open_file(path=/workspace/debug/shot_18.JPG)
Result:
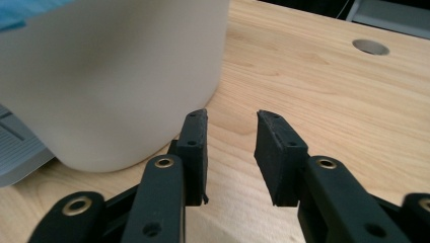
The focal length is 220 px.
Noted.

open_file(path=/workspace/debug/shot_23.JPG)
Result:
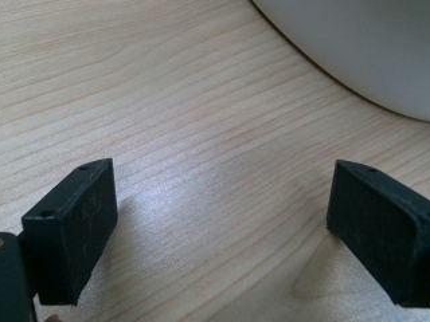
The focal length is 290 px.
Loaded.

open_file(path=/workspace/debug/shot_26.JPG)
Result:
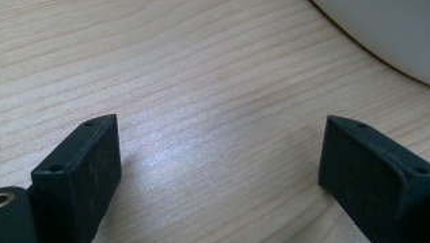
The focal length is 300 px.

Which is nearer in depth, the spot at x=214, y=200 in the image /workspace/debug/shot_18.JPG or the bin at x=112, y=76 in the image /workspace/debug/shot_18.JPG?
It looks like the bin at x=112, y=76 in the image /workspace/debug/shot_18.JPG is nearer.
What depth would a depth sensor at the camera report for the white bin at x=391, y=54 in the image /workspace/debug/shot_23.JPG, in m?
Looks like 0.112 m.
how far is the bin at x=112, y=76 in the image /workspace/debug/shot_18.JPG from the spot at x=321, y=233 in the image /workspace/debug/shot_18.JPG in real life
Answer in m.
About 0.108 m apart.
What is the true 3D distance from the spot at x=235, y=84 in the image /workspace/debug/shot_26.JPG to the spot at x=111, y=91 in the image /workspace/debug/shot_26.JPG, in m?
Approximately 0.051 m.
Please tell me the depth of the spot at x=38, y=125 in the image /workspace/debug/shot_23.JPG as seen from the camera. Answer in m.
0.117 m from the camera.
